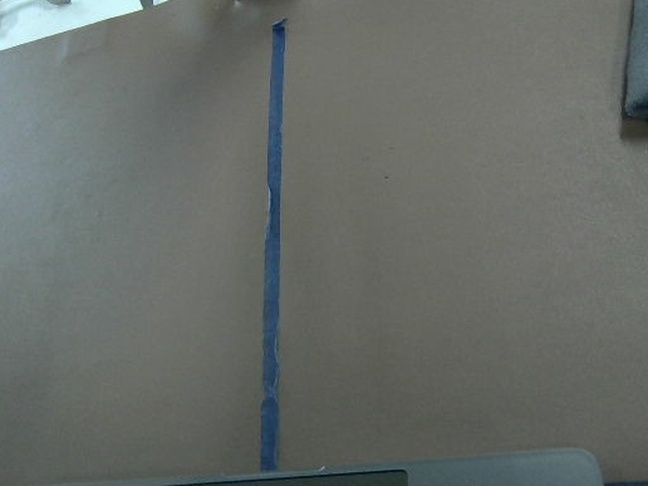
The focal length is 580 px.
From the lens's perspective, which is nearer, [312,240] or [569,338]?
[569,338]

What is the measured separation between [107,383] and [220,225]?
119mm

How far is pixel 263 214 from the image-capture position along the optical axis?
1.234 ft

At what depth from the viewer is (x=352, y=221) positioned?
1.155ft

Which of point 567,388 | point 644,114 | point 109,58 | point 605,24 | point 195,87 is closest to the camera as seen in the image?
point 567,388

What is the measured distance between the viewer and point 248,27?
46.4cm

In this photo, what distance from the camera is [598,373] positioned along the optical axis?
26.9cm

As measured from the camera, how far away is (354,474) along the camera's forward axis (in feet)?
0.907

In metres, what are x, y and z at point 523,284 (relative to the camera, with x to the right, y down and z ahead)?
(0.105, 0.022, 0.300)

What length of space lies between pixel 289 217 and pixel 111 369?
14.3 cm

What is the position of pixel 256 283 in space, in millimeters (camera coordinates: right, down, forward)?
(-41, 24, 354)

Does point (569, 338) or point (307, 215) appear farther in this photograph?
point (307, 215)

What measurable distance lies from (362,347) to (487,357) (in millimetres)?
67

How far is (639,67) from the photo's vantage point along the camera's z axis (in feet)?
1.038

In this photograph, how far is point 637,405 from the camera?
257mm

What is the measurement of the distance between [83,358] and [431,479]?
0.752 ft

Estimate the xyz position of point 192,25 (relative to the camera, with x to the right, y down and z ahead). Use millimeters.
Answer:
(-107, -177, 486)

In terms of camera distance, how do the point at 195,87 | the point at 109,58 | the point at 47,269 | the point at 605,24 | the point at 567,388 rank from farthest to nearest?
the point at 109,58 → the point at 195,87 → the point at 47,269 → the point at 605,24 → the point at 567,388

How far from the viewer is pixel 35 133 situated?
487mm

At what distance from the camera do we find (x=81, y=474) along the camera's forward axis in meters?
0.333

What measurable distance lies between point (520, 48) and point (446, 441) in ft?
0.818

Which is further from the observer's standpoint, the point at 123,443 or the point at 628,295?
the point at 123,443

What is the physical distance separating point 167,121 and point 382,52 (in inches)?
6.58
